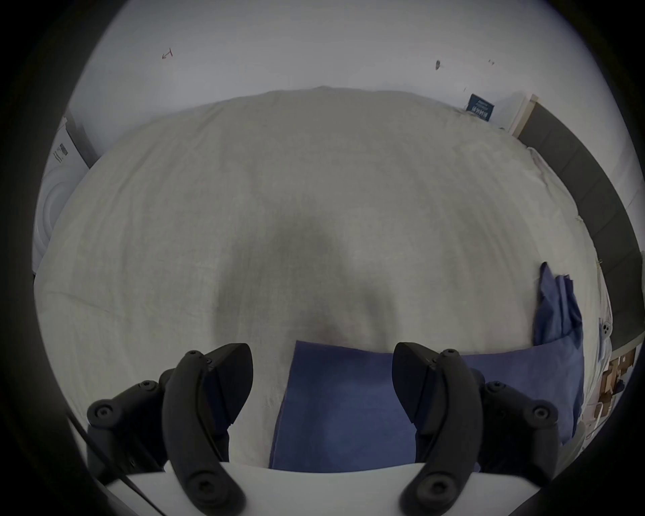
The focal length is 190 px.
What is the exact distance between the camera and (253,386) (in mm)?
107

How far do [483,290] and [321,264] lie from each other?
0.543 feet

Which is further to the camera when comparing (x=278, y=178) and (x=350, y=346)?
(x=278, y=178)

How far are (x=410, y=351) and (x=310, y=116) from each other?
0.40 m

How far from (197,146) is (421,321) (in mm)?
408

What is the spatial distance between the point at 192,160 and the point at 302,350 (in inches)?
12.12

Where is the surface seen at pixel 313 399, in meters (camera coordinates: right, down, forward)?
(-0.006, 0.094, 0.105)

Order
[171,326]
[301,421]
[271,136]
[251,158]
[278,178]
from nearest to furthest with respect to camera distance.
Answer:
[301,421], [171,326], [278,178], [251,158], [271,136]

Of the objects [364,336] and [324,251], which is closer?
[364,336]

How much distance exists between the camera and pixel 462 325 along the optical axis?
0.431ft

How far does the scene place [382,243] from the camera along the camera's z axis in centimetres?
16.4

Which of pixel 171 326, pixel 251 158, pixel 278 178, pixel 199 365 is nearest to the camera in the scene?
pixel 199 365

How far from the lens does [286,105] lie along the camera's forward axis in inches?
13.48

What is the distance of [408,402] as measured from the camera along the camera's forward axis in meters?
0.07

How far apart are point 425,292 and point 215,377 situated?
15.7 centimetres

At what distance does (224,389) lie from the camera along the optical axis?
66 mm

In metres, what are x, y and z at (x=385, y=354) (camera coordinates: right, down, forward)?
(0.044, 0.068, 0.121)

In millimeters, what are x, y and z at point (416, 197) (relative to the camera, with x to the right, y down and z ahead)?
(108, -71, 197)

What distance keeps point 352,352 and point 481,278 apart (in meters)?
0.15

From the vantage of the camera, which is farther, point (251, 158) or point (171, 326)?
point (251, 158)

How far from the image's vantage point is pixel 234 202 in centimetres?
18.2

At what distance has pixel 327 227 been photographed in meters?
0.17

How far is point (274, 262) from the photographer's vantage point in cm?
15.1
